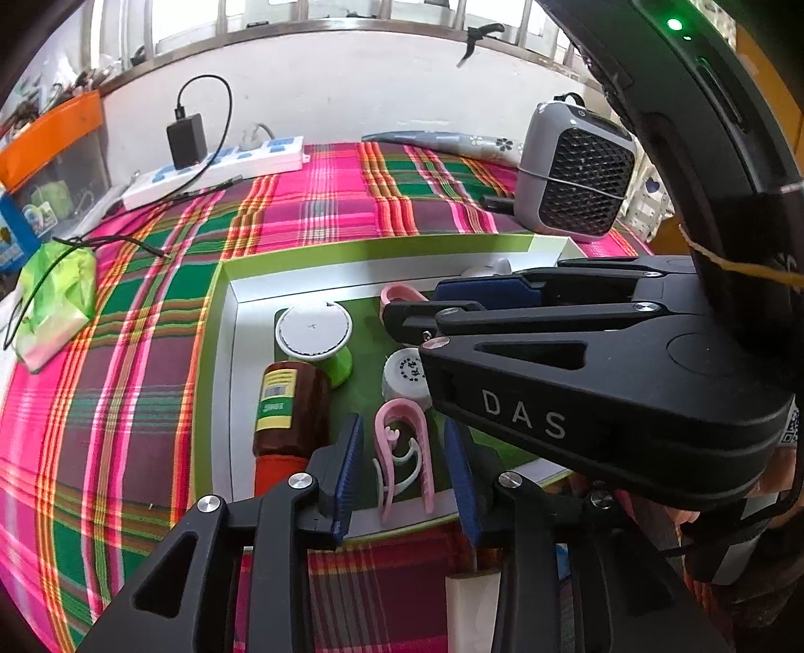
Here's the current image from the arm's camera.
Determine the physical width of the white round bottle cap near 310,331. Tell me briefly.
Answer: About 3.4 cm.
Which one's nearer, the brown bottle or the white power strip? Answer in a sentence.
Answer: That would be the brown bottle.
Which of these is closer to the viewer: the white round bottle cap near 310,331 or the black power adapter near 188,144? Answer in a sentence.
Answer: The white round bottle cap is in front.
